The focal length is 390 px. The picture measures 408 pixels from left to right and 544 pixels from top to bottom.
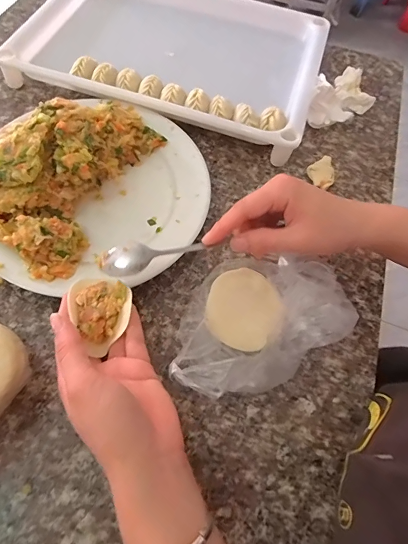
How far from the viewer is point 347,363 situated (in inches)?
14.31

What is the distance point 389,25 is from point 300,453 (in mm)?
2271

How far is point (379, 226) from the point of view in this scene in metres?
0.318

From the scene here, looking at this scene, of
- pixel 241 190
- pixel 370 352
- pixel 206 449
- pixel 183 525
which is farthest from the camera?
pixel 241 190

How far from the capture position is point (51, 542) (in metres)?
0.281

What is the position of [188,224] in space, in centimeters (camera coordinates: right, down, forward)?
(-1.6, -4.7, 37.3)

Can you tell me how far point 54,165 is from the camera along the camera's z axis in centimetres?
33.4

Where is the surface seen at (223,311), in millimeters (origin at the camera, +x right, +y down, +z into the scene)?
(16, 35, 360)

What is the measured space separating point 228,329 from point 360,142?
307 millimetres

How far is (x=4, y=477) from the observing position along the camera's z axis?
29.3 centimetres

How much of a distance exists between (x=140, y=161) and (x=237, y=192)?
114 millimetres

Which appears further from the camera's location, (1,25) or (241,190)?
(1,25)

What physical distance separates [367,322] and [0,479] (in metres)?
0.336

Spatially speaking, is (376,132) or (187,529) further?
(376,132)

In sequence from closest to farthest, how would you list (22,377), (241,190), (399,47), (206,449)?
(22,377) → (206,449) → (241,190) → (399,47)

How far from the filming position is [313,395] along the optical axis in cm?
34.8

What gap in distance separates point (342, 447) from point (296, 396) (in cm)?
4.9

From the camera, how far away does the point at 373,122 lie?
507mm

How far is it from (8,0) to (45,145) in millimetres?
2148

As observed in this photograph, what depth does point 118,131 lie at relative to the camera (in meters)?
0.383

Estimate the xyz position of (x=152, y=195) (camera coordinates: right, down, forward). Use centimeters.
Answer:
(-5.5, -8.3, 40.4)

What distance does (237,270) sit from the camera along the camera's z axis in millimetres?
373
